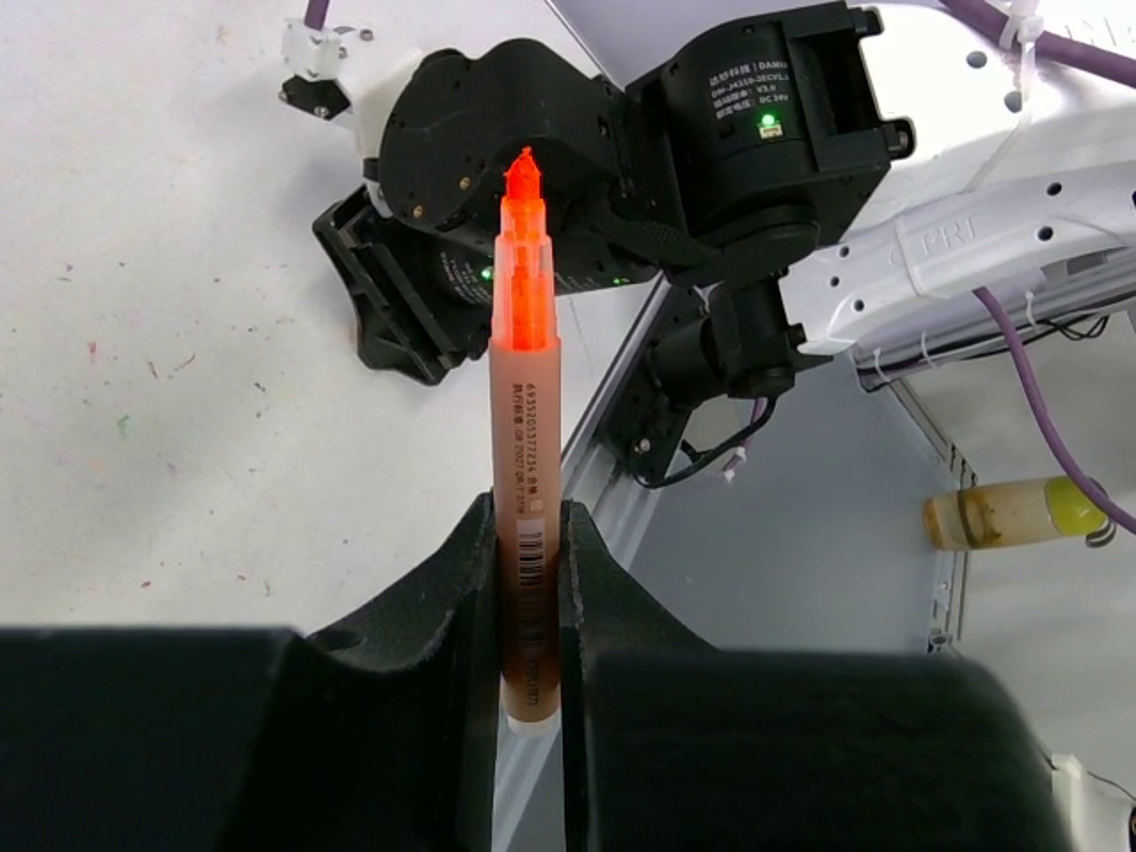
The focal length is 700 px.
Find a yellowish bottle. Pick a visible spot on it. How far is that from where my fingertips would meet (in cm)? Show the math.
Where the fingertips would meet: at (537, 513), depth ≈ 14.9 cm
Yellowish bottle: at (1035, 510), depth ≈ 74.9 cm
Forward = object depth − fingertip depth = 74.9 − 14.9 = 60.0 cm
Right of the fingertips ≈ 51.8 cm
Down from the fingertips ≈ 6.9 cm
Total distance = √(forward² + right² + down²) = √(60.0² + 51.8² + 6.9²) = 79.6 cm
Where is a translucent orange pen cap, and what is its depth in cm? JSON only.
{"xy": [522, 256], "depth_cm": 10.0}
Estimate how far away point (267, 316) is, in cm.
39.4
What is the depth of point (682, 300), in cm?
61.9
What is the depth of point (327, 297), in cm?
42.0
